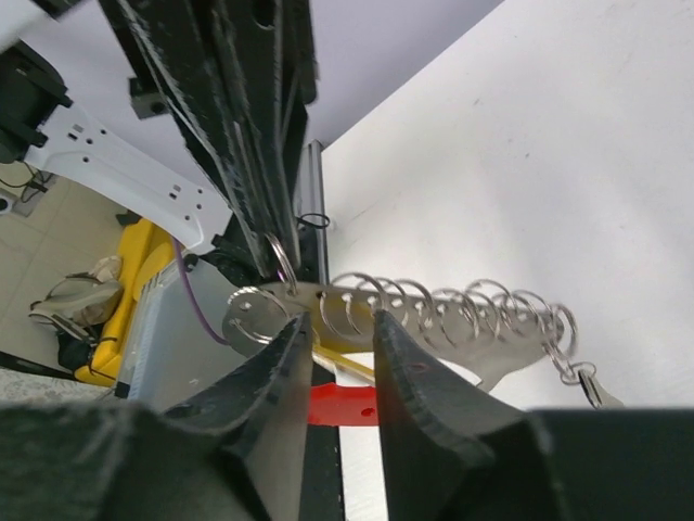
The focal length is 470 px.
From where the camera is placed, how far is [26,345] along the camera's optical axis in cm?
241.7

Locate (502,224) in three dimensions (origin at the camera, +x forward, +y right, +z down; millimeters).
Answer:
(449, 149, -35)

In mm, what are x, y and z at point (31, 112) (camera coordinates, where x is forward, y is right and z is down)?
(418, -283, -133)

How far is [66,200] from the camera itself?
2.921 meters

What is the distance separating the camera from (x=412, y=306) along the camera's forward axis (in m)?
0.177

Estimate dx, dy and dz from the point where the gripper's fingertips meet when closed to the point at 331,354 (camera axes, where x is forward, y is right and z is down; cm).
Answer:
(1.9, -0.4, 1.4)

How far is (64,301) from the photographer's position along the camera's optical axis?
2.454 m

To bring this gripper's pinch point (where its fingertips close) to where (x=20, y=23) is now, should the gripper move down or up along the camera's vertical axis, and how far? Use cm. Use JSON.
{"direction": "up", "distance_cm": 16.8}

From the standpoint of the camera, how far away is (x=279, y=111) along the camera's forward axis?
156 mm

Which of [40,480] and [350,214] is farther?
[350,214]

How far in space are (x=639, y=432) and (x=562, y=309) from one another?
36.1cm

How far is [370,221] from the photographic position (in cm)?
59.7

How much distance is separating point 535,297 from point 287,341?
321mm

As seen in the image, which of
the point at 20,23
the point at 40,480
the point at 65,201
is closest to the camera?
the point at 40,480

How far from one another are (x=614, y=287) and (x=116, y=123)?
2.399 ft

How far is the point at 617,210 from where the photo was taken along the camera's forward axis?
1.229 ft

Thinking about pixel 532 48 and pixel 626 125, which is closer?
pixel 626 125

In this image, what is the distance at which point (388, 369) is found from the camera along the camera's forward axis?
0.103m

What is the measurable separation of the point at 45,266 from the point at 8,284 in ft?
0.717

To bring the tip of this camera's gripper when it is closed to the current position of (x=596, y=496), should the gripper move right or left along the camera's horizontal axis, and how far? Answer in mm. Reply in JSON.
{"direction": "right", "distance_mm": 17}

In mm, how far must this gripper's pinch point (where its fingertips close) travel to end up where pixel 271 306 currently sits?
28

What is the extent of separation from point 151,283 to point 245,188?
1.012 m

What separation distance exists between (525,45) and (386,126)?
21.1 cm

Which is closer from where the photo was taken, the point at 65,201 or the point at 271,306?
the point at 271,306

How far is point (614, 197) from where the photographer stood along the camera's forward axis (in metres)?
0.382

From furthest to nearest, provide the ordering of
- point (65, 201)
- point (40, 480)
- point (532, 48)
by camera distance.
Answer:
point (65, 201) → point (532, 48) → point (40, 480)

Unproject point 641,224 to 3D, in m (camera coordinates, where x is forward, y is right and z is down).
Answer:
(0.356, 0.225, -0.028)
